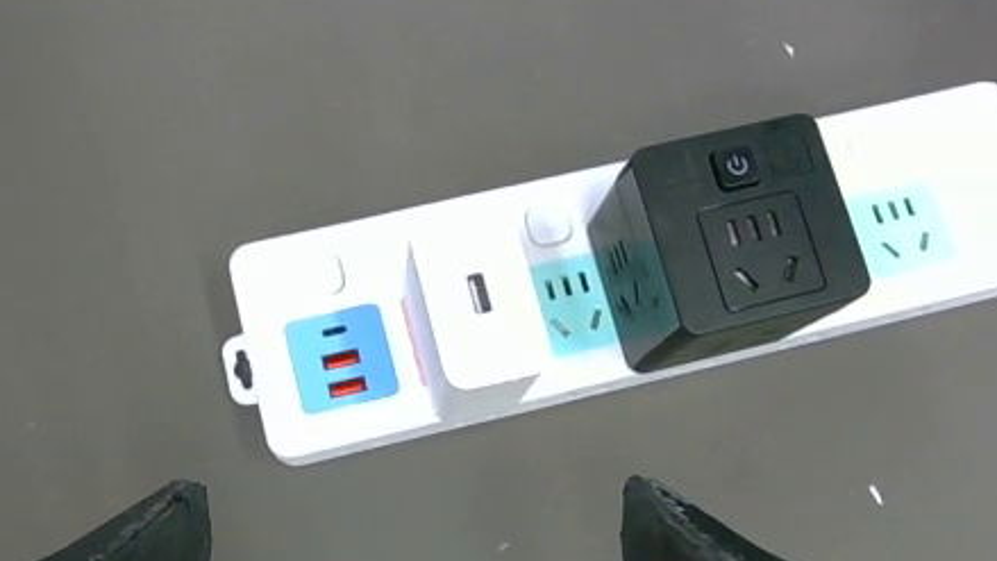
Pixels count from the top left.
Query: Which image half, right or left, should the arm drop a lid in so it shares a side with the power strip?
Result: right
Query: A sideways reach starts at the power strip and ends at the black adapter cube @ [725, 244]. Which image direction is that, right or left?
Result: left
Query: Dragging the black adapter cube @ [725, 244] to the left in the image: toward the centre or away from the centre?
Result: toward the centre
